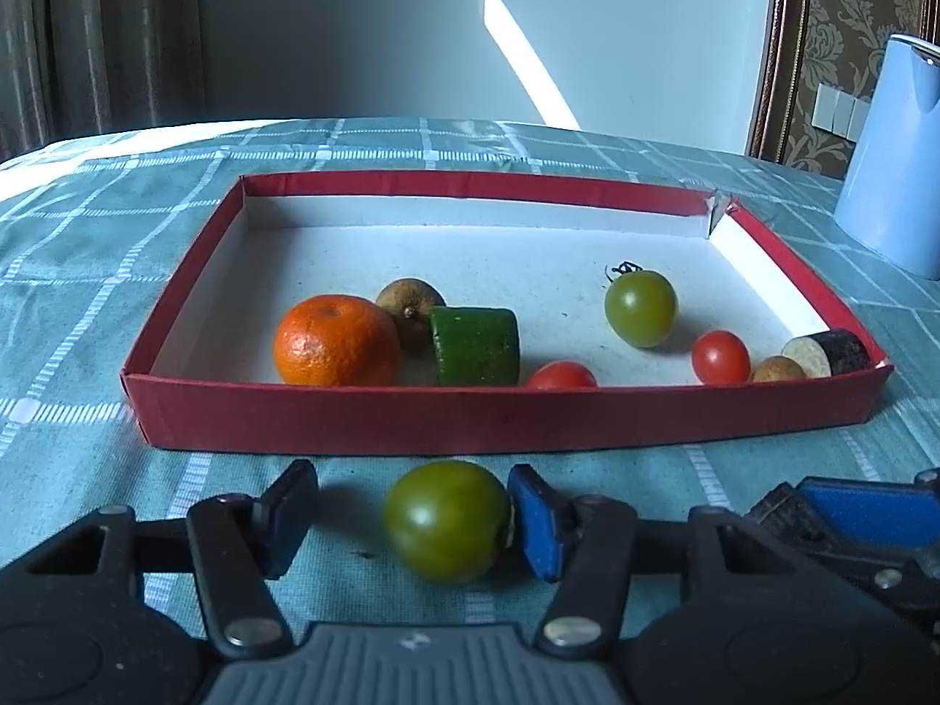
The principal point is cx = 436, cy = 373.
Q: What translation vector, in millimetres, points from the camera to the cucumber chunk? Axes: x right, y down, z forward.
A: (21, 1, 185)
